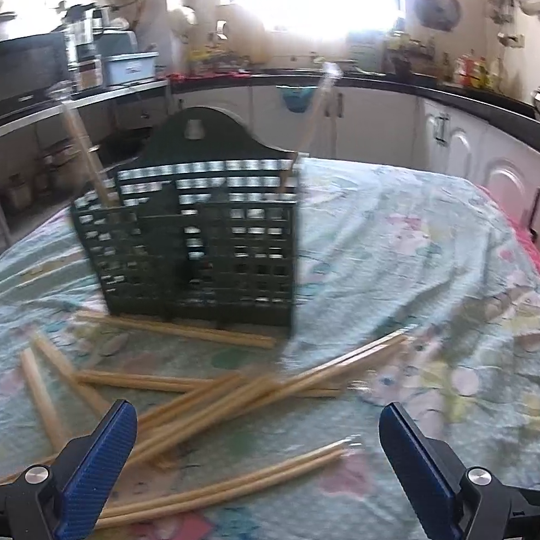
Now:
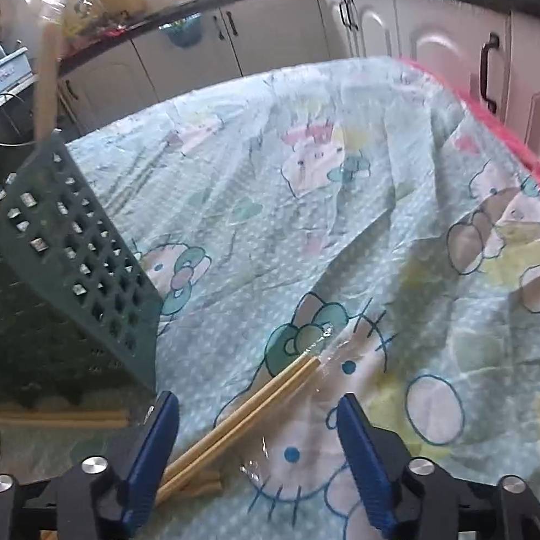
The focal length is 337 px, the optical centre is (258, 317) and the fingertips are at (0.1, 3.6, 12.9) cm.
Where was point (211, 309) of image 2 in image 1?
[337, 300]
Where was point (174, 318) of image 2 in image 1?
[310, 298]
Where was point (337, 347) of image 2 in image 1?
[416, 336]
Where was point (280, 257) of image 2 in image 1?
[384, 286]
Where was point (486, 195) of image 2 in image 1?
[511, 286]
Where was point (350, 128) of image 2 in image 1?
[434, 226]
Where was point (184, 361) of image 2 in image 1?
[317, 322]
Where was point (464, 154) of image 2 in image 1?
[503, 261]
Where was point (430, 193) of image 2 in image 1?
[478, 275]
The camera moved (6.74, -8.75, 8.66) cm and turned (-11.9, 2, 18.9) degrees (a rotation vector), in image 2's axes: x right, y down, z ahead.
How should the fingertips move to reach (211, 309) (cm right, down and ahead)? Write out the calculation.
Match in image 1: (337, 300)
Lens distortion: small
With the camera's turn undone = (337, 300) rotated by (11.9, -2, -18.9) degrees = (306, 206)
Parallax in y = 206 − 309 = -103 px
Pixels from centre = 206 − 317 = -111 px
Depth = (focal length × move down − pixels from centre × move ahead) / parallax = (337 × (-8.75) − (-111) × 8.66) / (-103) = (-2948.75 − (-961.26)) / (-103) = -1987.49 / (-103) = 19.3 cm
Right of the camera = (x − centre x) × depth / focal length = (211 − 258) × 19.3 / 337 = -2.7 cm
Down from the camera = (y − centre y) × depth / focal length = (309 − 317) × 19.3 / 337 = -0.5 cm
Offset = (right, down, depth) − fingertips = (-2.7, -0.5, 19.3) − (0.1, 3.6, 12.9) = (-2.8, -4.1, 6.4) cm
Would closing now pinch that exact spot? no
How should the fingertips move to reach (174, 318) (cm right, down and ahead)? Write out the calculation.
Match in image 1: (310, 298)
Lens distortion: small
With the camera's turn undone = (310, 298) rotated by (11.9, -2, -18.9) degrees = (279, 213)
Parallax in x = 279 − 174 = 105 px
Pixels from centre = 279 − 258 = 21 px
Depth = (focal length × move right − pixels from centre × move ahead) / parallax = (337 × 6.74 − 21 × 8.66) / 105 = (2271.38 − 181.86) / 105 = 2089.52 / 105 = 19.9 cm
Right of the camera = (x − centre x) × depth / focal length = (174 − 258) × 19.9 / 337 = -5.0 cm
Down from the camera = (y − centre y) × depth / focal length = (318 − 317) × 19.9 / 337 = 0.1 cm
Offset = (right, down, depth) − fingertips = (-5.0, 0.1, 19.9) − (0.1, 3.6, 12.9) = (-5.1, -3.5, 7.0) cm
Would closing now pinch that exact spot? no
